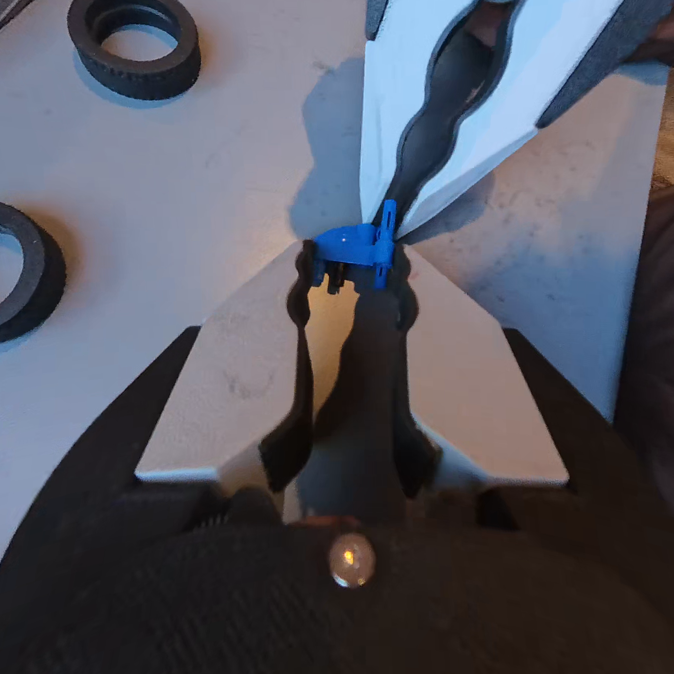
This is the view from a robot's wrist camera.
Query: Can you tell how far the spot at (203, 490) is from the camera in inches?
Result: Measured from the camera, the spot at (203, 490) is 2.6 inches away.
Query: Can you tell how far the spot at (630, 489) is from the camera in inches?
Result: Measured from the camera, the spot at (630, 489) is 2.5 inches away.
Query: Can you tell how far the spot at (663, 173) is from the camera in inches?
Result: Measured from the camera, the spot at (663, 173) is 45.7 inches away.
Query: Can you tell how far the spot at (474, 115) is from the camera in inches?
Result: Measured from the camera, the spot at (474, 115) is 4.7 inches away.
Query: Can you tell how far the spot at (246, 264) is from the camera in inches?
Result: Measured from the camera, the spot at (246, 264) is 5.8 inches away.
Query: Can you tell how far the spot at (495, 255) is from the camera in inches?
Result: Measured from the camera, the spot at (495, 255) is 6.8 inches away.
